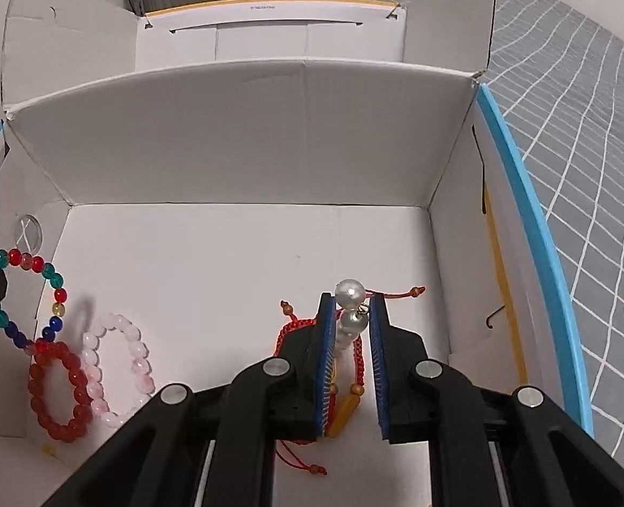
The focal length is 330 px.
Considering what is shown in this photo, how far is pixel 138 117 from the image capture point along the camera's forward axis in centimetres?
17.1

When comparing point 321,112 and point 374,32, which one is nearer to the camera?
point 321,112

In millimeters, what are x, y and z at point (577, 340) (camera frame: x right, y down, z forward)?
(84, 31, 79)

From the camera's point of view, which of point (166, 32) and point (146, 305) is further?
point (166, 32)

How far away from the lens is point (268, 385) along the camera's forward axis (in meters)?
0.073

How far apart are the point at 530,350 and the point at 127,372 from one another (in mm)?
229

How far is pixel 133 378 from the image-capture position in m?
0.188

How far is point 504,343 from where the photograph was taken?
0.399 ft

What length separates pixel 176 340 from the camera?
0.201 meters

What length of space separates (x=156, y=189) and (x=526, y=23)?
85.2 cm

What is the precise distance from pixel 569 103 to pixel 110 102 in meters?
0.597

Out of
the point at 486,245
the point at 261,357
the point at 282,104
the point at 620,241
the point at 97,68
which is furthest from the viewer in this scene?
the point at 97,68

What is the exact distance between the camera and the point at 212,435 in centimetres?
6.9

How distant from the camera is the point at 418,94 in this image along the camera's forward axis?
5.99 inches

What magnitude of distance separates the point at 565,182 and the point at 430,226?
192 mm

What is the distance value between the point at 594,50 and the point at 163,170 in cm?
95.3

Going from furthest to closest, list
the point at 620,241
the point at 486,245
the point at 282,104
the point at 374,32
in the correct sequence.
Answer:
the point at 374,32 > the point at 620,241 > the point at 282,104 > the point at 486,245

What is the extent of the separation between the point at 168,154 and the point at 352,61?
0.134 metres

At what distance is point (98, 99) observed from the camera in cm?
15.6

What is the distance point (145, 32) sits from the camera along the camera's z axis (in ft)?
1.038

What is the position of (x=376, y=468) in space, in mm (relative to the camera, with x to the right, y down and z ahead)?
(33, 127, 160)

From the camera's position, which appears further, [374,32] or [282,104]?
[374,32]

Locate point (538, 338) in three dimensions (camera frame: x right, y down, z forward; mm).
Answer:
(79, 33, 95)
